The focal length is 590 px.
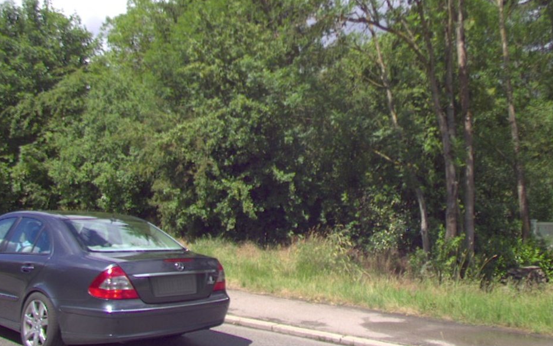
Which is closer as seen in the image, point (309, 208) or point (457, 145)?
point (457, 145)

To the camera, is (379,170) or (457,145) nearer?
(457,145)

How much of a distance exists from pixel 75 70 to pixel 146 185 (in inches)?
304

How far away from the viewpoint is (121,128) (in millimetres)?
20648

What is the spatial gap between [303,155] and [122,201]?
7552 millimetres

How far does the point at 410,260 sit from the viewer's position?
14.4 metres

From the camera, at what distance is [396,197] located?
1602 cm

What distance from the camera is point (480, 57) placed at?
15.9 metres

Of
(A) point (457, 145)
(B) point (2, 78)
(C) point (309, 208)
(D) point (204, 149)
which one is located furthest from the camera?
(B) point (2, 78)

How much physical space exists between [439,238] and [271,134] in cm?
525

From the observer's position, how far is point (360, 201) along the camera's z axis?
17.1 meters

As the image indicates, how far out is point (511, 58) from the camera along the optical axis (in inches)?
824

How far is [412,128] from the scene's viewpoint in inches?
558

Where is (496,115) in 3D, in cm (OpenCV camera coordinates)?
(700, -176, 1904)

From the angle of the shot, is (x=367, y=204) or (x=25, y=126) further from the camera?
(x=25, y=126)

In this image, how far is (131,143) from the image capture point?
62.5 feet

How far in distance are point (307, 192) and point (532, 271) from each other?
262 inches

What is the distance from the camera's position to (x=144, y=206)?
692 inches

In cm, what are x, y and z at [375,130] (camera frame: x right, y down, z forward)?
(263, -109, 1575)

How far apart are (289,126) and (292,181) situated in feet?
4.99

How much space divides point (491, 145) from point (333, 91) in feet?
20.0

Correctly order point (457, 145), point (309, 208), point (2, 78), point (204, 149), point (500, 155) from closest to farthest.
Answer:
1. point (457, 145)
2. point (204, 149)
3. point (309, 208)
4. point (500, 155)
5. point (2, 78)

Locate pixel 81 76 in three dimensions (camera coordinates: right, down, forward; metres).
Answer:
(-8.03, -3.87, 24.13)
